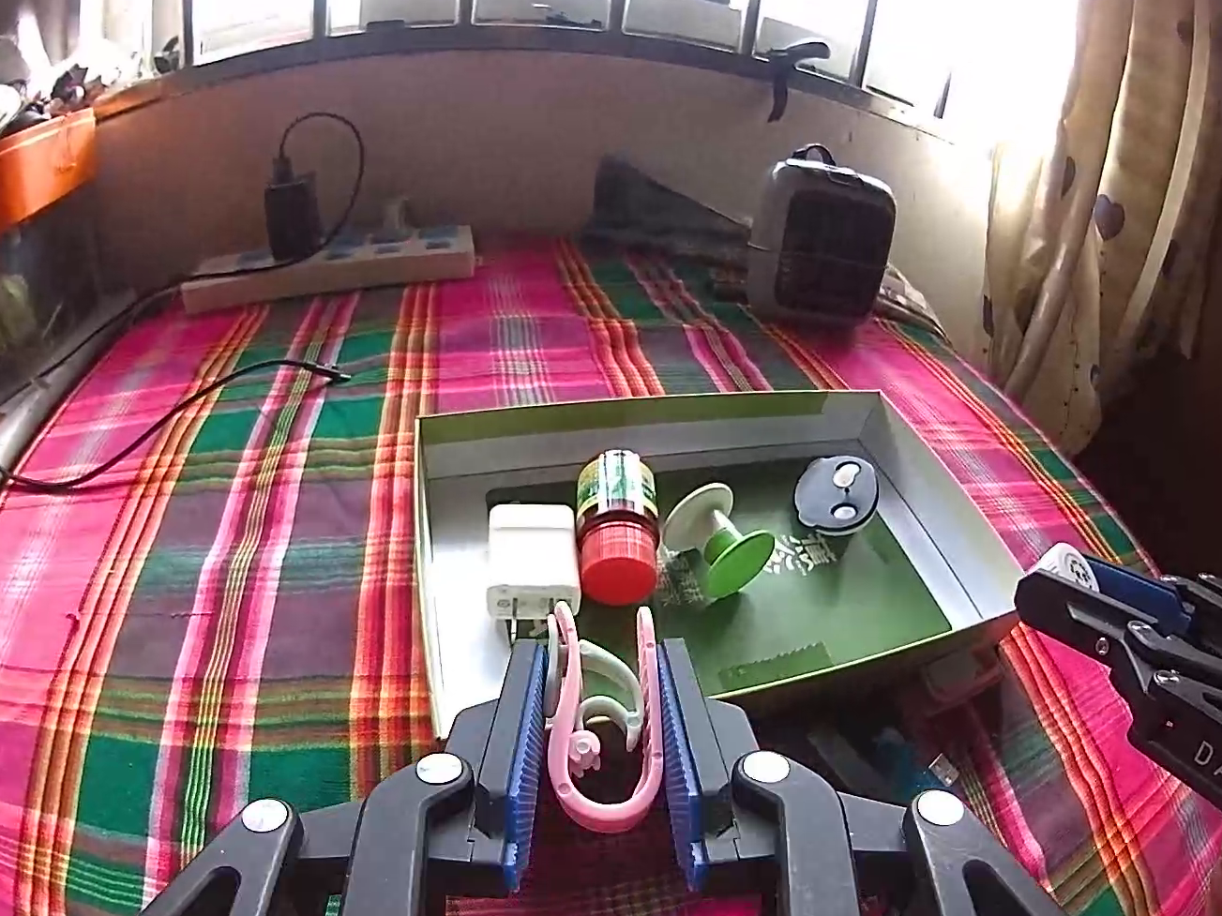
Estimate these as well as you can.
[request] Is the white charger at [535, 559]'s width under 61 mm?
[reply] Yes.
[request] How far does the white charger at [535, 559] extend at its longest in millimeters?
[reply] 44 mm.
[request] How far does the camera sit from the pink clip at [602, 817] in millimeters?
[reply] Estimated at 101 mm.
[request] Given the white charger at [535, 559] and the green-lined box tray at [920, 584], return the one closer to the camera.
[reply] The white charger is in front.
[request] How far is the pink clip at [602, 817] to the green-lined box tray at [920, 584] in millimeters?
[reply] Best guess: 205 mm.
